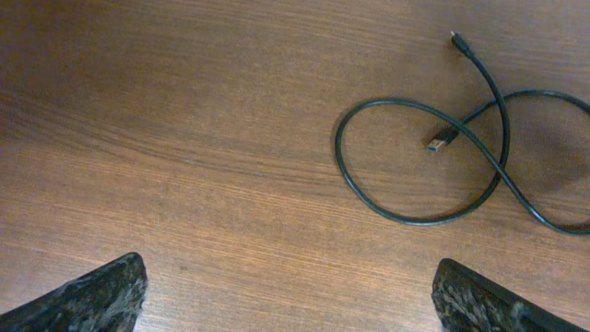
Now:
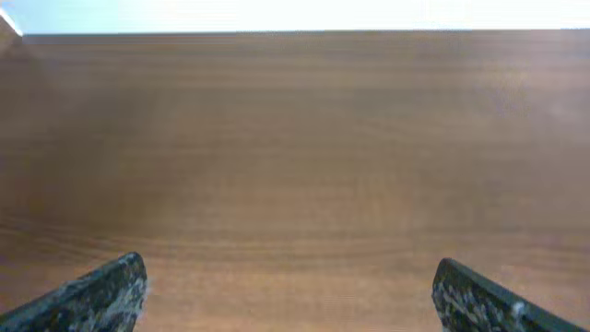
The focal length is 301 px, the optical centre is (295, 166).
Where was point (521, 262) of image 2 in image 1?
[564, 229]
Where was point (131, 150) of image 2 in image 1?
[135, 26]
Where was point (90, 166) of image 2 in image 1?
[88, 39]
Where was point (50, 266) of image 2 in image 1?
[51, 151]
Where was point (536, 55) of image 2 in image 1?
out of view
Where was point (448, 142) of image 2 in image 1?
[525, 74]
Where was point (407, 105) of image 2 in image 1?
[487, 15]
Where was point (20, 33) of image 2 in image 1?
out of view
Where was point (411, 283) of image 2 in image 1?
[436, 231]
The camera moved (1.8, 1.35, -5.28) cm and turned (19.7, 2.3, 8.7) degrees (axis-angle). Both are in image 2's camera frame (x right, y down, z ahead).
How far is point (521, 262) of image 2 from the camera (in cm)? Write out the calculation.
Match in image 1: (564, 229)
Lens distortion: small
Without the rotation = (564, 229) rotated by (-19.7, -2.3, -8.7) degrees = (587, 298)
Shift in x = 587 - 521 = 66 px
Pixels from centre = 587 - 295 = 292 px
Depth = (focal length * move right - pixels from centre * move ahead) / shift = (301 * 1.8 - 292 * (-5.28)) / 66 = (541.8 - (-1541.76)) / 66 = 2083.56 / 66 = 31.6 cm
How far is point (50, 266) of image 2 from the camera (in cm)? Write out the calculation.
Match in image 1: (51, 151)
Lens distortion: small
Without the rotation = (51, 151) rotated by (-19.7, -2.3, -8.7) degrees = (22, 301)
Shift in y = 301 - 266 = 35 px
Pixels from centre = 301 - 166 = 135 px
Depth = (focal length * move down - pixels from centre * move ahead) / shift = (301 * 1.35 - 135 * (-5.28)) / 35 = (406.35 - (-712.8)) / 35 = 1119.15 / 35 = 32.0 cm
